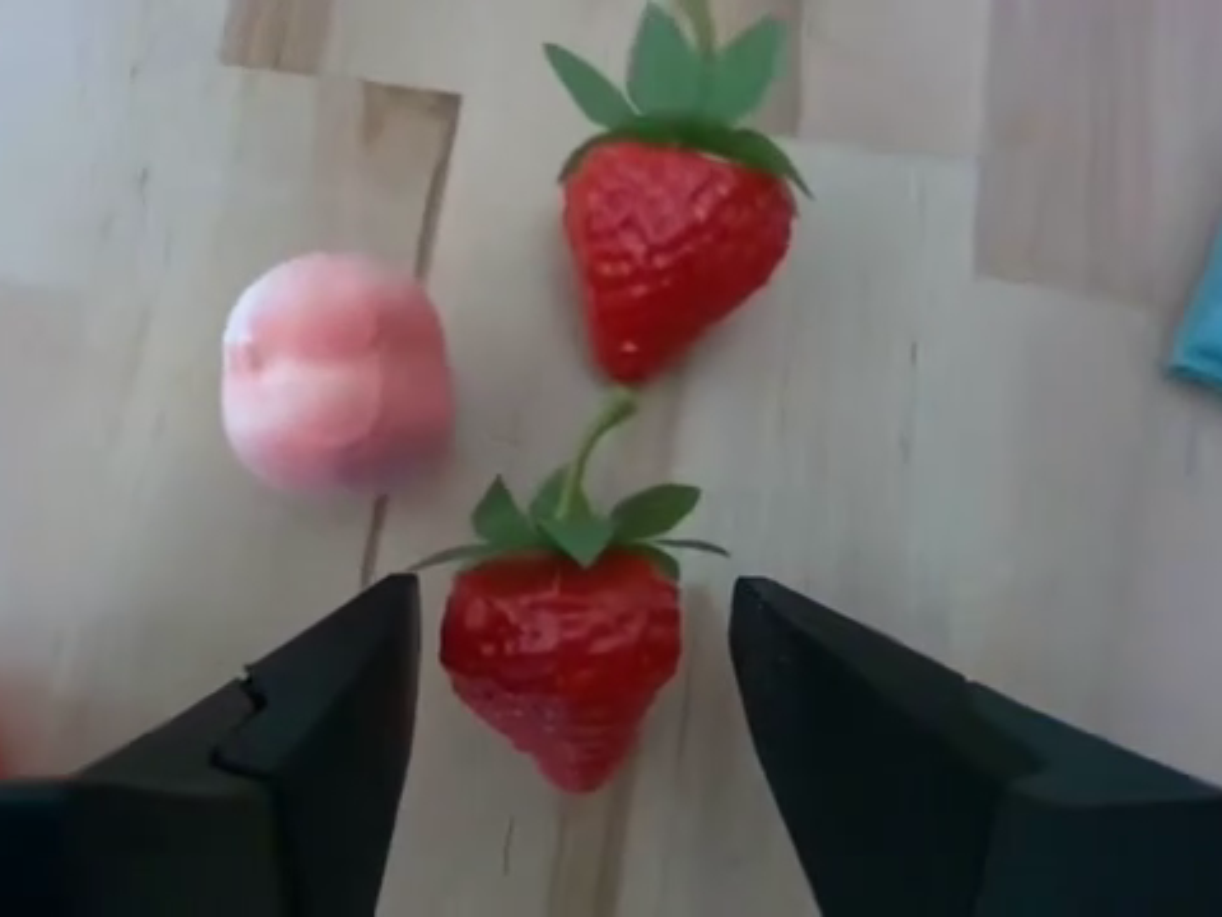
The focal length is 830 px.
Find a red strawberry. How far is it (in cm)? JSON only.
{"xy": [561, 635], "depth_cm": 10.1}
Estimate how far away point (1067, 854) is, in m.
0.05
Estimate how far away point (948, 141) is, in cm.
13.7
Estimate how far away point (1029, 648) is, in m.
0.12
